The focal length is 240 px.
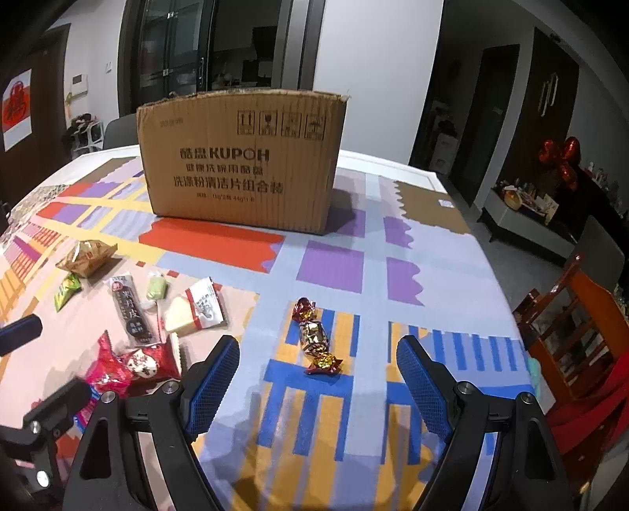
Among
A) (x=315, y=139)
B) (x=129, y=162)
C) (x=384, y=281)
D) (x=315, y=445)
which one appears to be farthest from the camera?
(x=129, y=162)

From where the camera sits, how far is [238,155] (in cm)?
21.1

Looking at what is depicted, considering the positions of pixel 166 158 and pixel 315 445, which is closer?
pixel 315 445

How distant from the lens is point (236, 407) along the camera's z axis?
13.6 cm

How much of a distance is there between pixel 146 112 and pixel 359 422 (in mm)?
351

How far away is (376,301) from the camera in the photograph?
217 millimetres

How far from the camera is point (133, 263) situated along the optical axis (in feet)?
0.699

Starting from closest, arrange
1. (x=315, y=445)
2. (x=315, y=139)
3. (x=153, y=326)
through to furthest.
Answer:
(x=315, y=445), (x=153, y=326), (x=315, y=139)

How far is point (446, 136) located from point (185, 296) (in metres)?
3.564

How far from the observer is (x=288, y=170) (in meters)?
0.220

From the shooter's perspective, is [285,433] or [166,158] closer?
[285,433]

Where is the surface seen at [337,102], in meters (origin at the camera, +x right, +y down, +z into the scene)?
(0.017, -0.144, 0.171)

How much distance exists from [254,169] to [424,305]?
0.214 m

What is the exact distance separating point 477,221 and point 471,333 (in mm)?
2445

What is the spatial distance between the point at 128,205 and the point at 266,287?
0.300 metres

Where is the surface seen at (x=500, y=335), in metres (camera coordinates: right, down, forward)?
(0.193, 0.069, 0.198)

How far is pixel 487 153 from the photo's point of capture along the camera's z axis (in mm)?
1938

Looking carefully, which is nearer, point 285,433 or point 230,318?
point 285,433

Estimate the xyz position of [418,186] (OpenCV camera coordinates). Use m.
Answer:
(0.209, -0.174, 0.453)

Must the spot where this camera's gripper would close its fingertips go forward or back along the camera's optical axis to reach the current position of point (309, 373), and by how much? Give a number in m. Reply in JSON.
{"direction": "forward", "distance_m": 0.030}

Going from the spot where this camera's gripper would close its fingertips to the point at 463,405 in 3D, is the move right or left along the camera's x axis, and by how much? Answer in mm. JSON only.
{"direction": "right", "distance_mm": 50}

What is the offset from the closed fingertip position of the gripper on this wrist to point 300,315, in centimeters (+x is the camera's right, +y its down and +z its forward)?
(-1.5, -0.1, 5.8)

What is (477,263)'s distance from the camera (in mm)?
280

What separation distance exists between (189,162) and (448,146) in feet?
11.536

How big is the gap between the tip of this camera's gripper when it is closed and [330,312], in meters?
0.075

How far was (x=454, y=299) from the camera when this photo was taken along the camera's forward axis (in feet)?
0.752

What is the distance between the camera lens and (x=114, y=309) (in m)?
0.168
